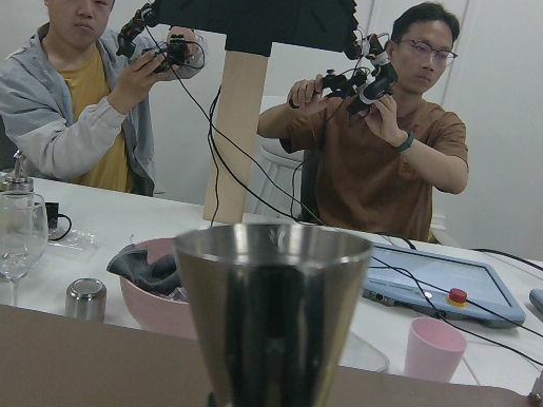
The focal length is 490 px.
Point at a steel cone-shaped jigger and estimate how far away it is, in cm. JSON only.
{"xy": [272, 288], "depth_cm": 19.4}
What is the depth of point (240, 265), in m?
0.205
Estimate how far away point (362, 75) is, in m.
1.215
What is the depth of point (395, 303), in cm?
90.1
